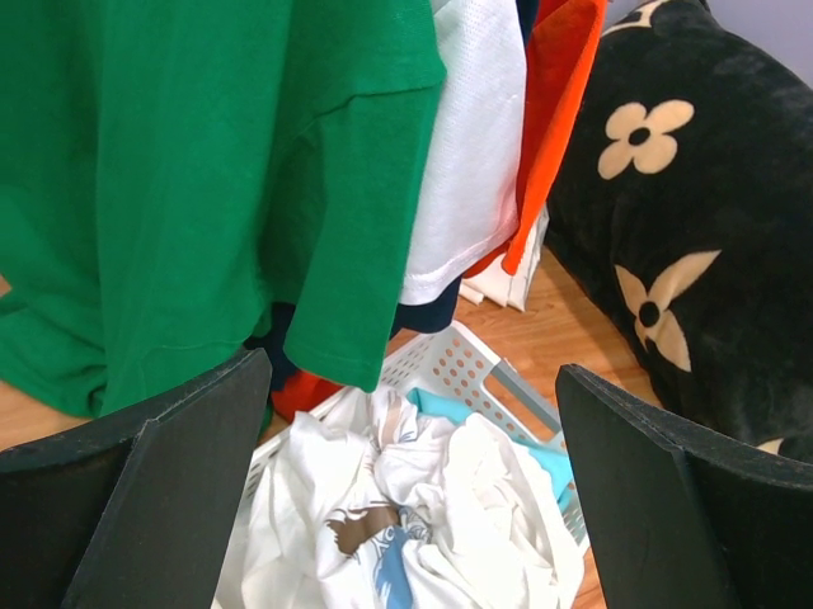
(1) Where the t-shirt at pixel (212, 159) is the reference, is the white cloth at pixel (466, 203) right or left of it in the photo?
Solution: Right.
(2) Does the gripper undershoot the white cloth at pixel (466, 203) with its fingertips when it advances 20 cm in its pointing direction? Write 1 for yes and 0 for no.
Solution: 0
